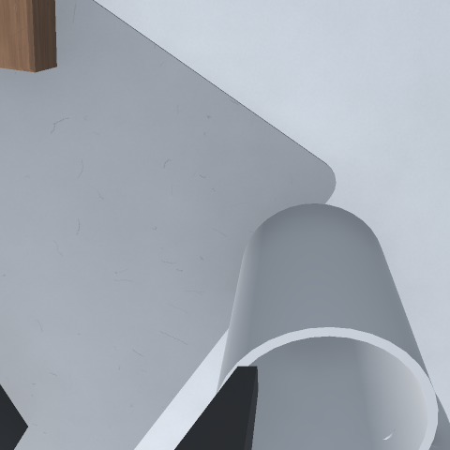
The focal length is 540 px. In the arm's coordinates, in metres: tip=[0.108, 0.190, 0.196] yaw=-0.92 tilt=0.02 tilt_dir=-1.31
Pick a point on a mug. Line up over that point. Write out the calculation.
Mug: at (329, 377)
Spot straight below the gripper: (340, 219)
Offset right in the picture ≈ -0.005 m
Offset up in the picture ≈ -0.058 m
Picture right, in the arm's axes = (cos(yaw), sin(yaw)) = (cos(-0.92), sin(-0.92)) = (0.606, -0.796)
Picture up, in the arm's axes = (-sin(yaw), cos(yaw)) = (0.796, 0.606)
Move = offset right · picture right + offset up · picture up = -0.005 · (0.606, -0.796) + (-0.058) · (0.796, 0.606) = (-0.049, -0.031) m
Goal = tip + move = (0.108, 0.190) + (-0.049, -0.031) = (0.059, 0.159) m
Distance to move = √((-0.049)² + (-0.031)²) = 0.058 m
Lined up already (within 0.02 m)? 0.058 ≥ 0.02, so no
